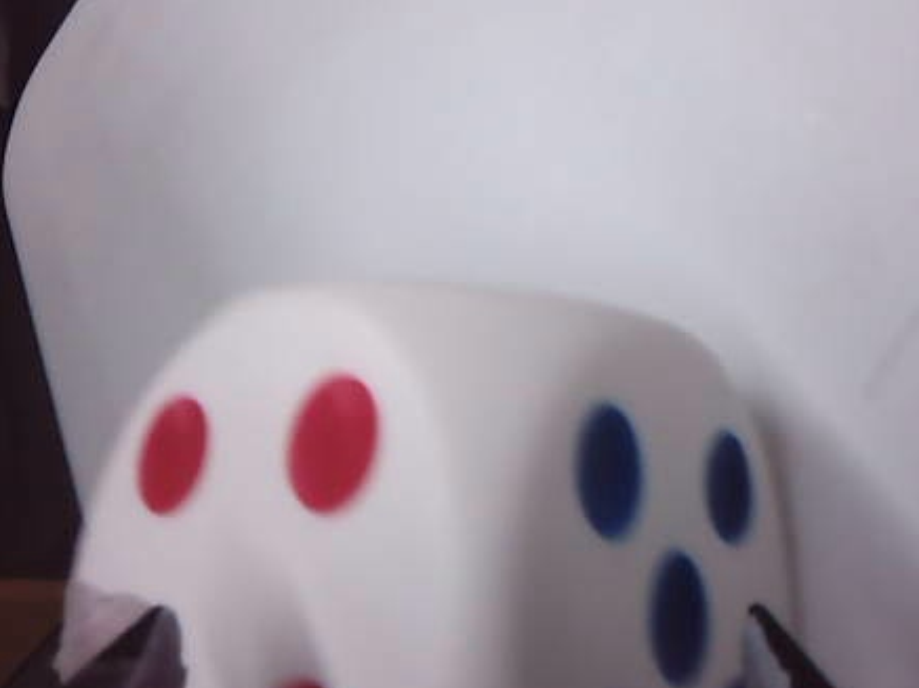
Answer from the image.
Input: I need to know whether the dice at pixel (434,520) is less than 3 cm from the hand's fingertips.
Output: Yes
